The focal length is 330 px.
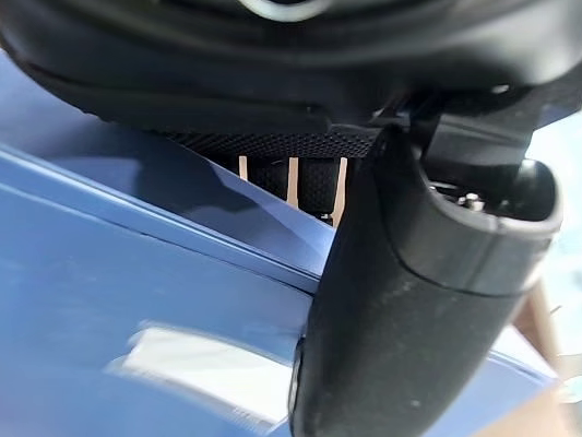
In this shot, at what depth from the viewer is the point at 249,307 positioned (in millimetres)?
92

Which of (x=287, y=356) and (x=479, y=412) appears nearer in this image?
(x=287, y=356)

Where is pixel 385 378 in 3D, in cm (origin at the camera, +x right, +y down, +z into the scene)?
(2.1, 3.6, 7.4)

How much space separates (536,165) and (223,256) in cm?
7.1

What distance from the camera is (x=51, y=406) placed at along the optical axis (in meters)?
0.124

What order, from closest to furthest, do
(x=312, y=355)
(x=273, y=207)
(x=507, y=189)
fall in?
(x=507, y=189) < (x=312, y=355) < (x=273, y=207)

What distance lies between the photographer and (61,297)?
9.0 cm

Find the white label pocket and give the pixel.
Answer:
(196, 373)

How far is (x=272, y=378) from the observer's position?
0.109 m

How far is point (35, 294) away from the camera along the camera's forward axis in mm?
90

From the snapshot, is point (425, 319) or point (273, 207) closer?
point (425, 319)

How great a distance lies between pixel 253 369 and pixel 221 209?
53 mm

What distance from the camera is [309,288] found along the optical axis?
0.291ft

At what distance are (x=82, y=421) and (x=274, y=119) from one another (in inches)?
5.57

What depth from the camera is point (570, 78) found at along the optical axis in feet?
0.191

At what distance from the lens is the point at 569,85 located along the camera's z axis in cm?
6.0

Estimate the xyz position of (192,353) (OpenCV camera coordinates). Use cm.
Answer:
(-3.0, 4.1, 10.2)
